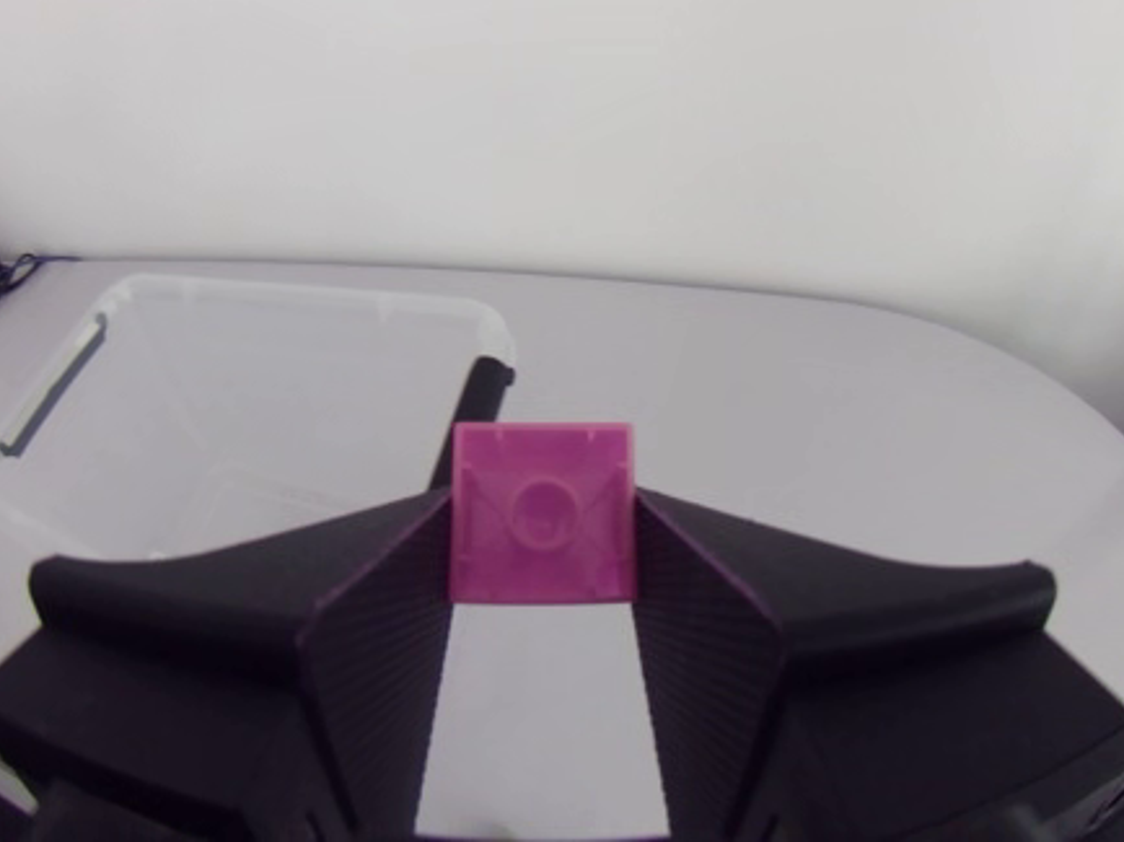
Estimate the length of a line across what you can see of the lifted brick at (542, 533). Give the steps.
Actual span ≈ 3.1 cm
Edge pixels: (542, 423), (542, 604)
Span in pixels = 604 - 423 = 181 px
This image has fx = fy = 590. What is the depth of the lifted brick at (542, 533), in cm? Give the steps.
Distance = focal length * actual span / span in pixels = 590 * 3.1 / 181 = 10.1 cm
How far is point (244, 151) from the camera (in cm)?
54.7
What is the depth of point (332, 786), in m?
0.042
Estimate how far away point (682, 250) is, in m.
0.574
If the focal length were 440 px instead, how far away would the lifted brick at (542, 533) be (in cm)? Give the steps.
Distance = focal length * actual span / span in pixels = 440 * 3.1 / 181 = 7.5 cm
